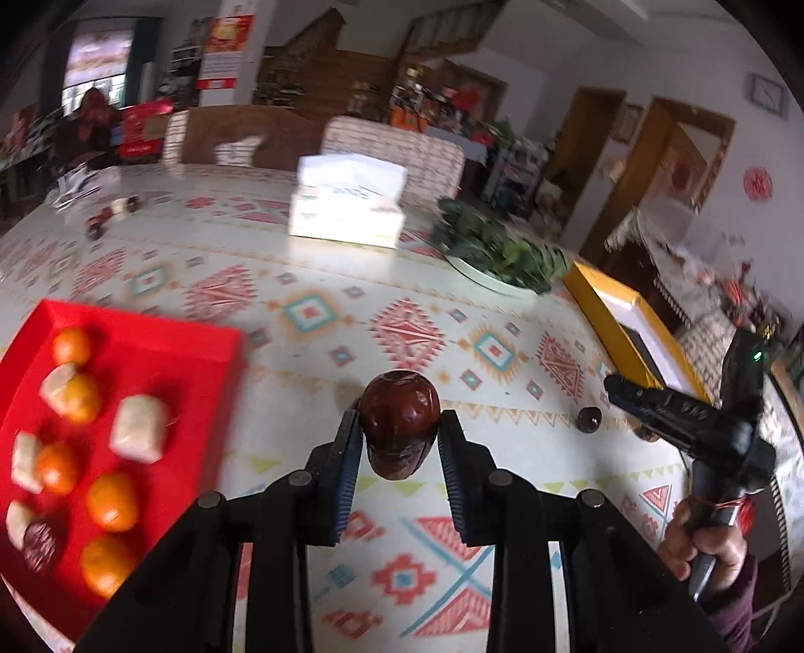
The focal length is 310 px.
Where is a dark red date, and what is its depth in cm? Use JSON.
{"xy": [400, 427], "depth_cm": 10.3}
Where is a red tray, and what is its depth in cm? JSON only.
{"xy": [201, 347], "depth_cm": 19.1}
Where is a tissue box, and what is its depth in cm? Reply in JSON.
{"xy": [347, 204], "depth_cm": 34.2}
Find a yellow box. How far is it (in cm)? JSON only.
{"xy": [611, 322], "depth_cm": 37.5}
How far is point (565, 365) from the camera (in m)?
0.324
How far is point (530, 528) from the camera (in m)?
0.054
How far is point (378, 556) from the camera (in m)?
0.143
